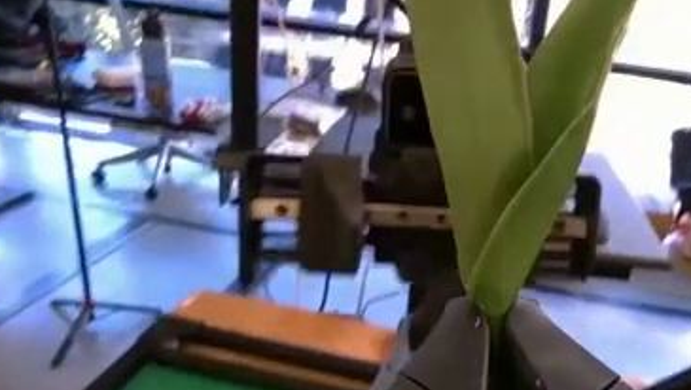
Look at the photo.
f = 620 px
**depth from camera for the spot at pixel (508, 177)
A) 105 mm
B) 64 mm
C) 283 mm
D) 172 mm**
A) 105 mm

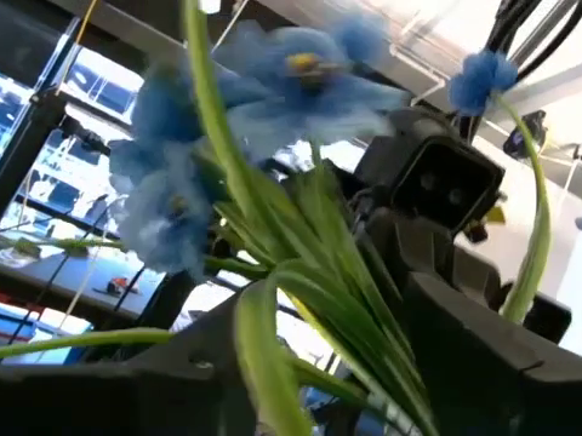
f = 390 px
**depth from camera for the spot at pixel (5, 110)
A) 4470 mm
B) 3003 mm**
B) 3003 mm

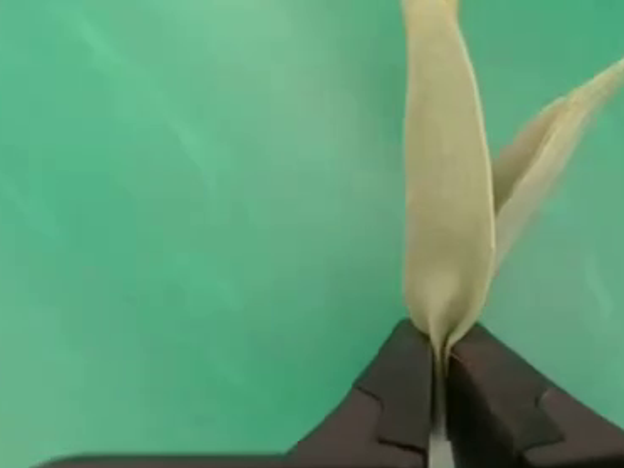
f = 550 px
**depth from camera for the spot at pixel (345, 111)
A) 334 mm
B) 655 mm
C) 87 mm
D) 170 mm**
D) 170 mm

